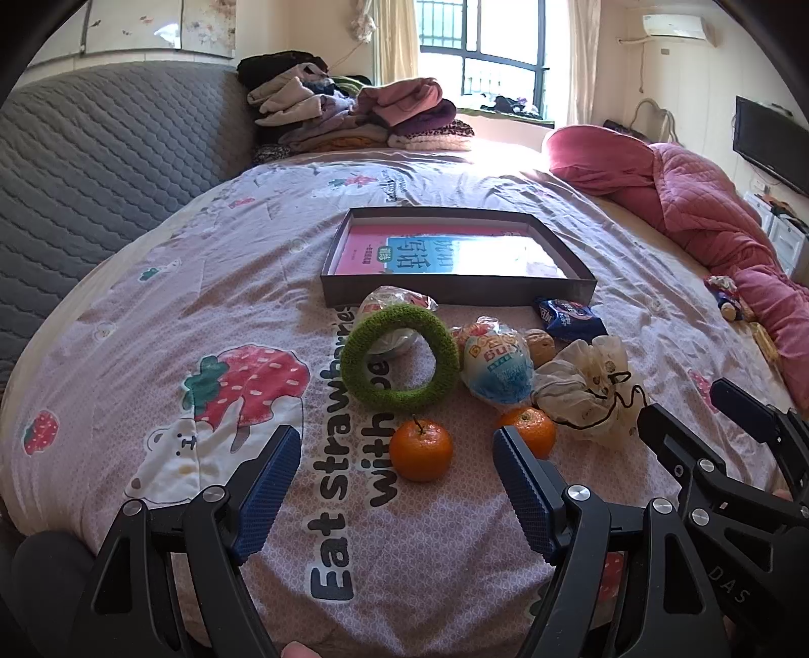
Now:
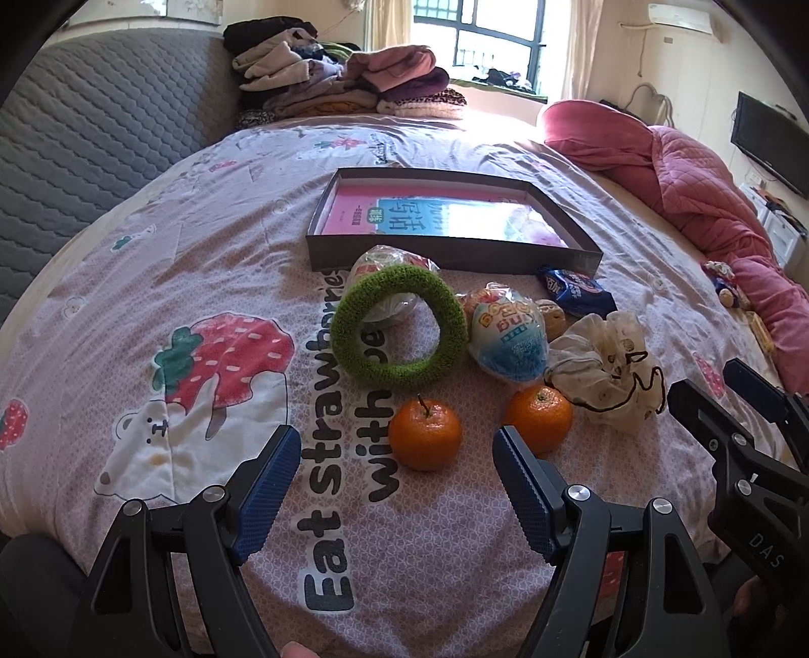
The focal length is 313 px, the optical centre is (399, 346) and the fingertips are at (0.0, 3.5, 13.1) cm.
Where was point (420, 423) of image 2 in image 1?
[414, 439]
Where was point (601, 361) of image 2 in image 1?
[585, 383]
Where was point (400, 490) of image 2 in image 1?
[398, 497]
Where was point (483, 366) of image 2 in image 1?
[473, 392]
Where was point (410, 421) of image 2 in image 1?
[406, 438]
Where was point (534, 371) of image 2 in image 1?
[518, 395]
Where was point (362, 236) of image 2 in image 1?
[371, 276]
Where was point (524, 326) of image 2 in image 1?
[508, 355]
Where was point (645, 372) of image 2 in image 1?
[627, 391]
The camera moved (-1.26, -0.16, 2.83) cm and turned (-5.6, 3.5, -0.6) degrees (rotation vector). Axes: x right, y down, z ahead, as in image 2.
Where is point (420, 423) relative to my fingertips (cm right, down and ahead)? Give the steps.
In image 1: (414, 439)
Lens distortion: small
Corrected for the turn = (414, 439) rotated by (5.6, -3.5, 0.6) degrees = (394, 407)
Parallax in x = 394 - 420 = -26 px
Pixels from centre = 394 - 399 = -5 px
Depth = (focal length * move right - pixels from centre * move ahead) / parallax = (313 * (-1.26) - (-5) * 2.83) / (-26) = (-394.38 - (-14.15)) / (-26) = -380.23 / (-26) = 14.6 cm
Right of the camera = (x - centre x) * depth / focal length = (420 - 399) * 14.6 / 313 = 1.0 cm
Down from the camera = (y - centre y) * depth / focal length = (423 - 346) * 14.6 / 313 = 3.6 cm
From the fingertips = (right, down, depth) - fingertips = (1.0, 3.6, 14.6) - (0.0, 3.5, 13.1) = (1.0, 0.1, 1.5) cm
Is that point where the fingertips would close? maybe
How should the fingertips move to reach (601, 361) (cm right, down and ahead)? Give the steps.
In image 1: (585, 383)
Lens distortion: too large to triangulate
Estimated depth ≈ 17.1 cm
Right of the camera ≈ 13.0 cm
Down from the camera ≈ 0.9 cm
From the fingertips = (right, down, depth) - fingertips = (13.0, 0.9, 17.1) - (0.0, 3.5, 13.1) = (13.0, -2.6, 4.0) cm
Is that point where the fingertips would close? no
